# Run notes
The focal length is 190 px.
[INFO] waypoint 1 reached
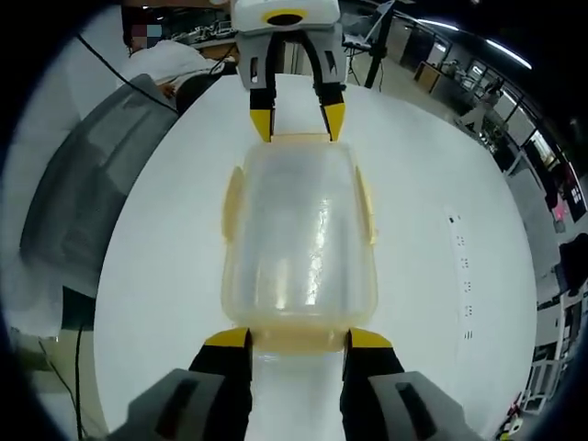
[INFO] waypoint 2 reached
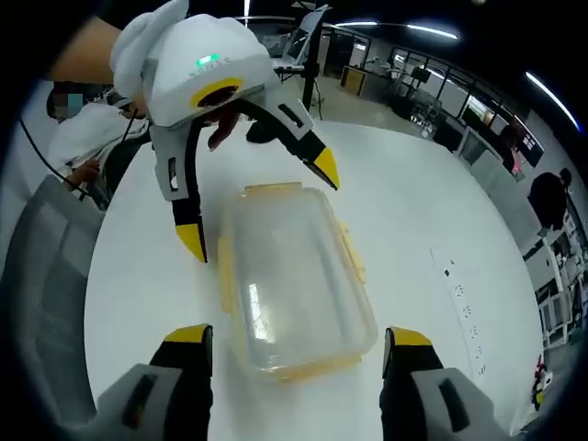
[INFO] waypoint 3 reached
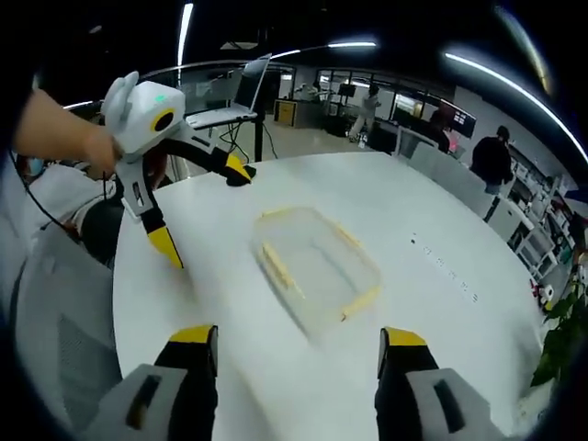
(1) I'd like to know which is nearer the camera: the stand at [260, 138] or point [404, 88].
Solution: stand at [260, 138]
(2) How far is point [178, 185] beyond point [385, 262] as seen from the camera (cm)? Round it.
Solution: 13
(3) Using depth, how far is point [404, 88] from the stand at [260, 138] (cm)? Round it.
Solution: 509
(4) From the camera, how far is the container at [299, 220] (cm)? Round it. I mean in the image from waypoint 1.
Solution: 21
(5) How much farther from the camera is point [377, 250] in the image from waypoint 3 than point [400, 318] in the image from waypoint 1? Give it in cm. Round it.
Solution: 15
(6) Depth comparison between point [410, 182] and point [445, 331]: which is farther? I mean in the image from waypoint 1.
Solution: point [410, 182]
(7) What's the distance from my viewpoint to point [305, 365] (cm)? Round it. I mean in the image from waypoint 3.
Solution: 19
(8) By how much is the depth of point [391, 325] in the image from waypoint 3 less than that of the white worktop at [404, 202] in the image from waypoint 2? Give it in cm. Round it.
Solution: 9
